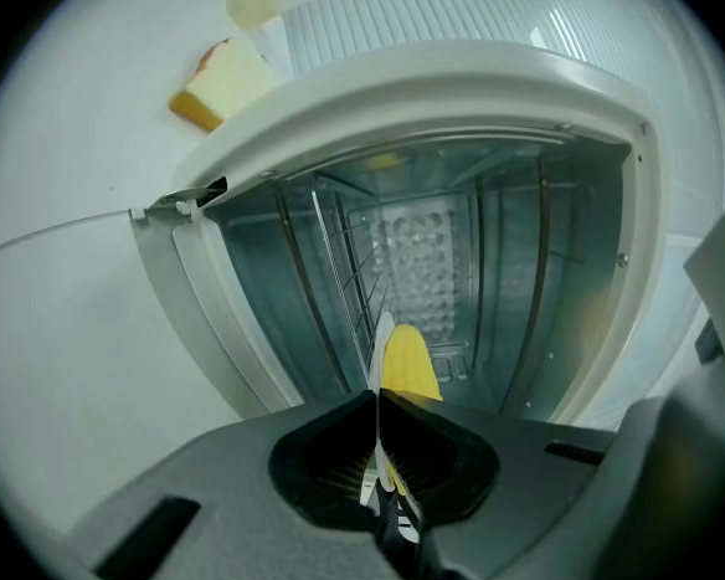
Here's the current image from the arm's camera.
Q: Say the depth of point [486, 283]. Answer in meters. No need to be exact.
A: 0.27
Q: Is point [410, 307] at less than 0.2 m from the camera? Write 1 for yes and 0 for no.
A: 0
